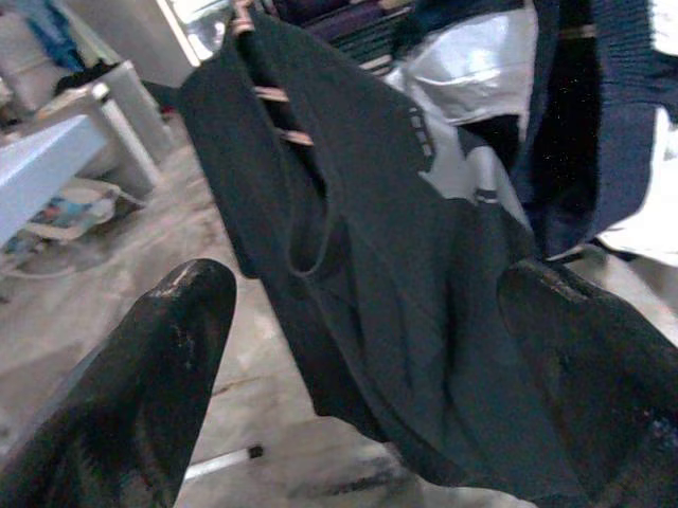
[INFO] 3D distance between the surface at <516, 246> and the surface at <287, 129>: 195 millimetres
[INFO] the surface at <413, 376> camera depth: 426 millimetres
[INFO] the surface at <256, 95> distance from lens: 325 millimetres
[INFO] the surface at <516, 246> vs the surface at <479, 490> farther: the surface at <479, 490>
[INFO] the surface at <287, 129> or the surface at <510, 118> in front: the surface at <287, 129>
